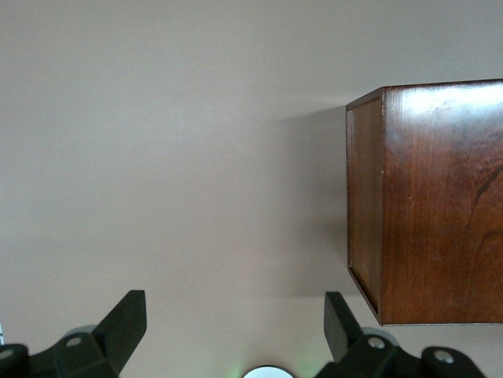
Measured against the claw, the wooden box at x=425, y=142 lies right.
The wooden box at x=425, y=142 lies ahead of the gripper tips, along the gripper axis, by 25.3 cm.
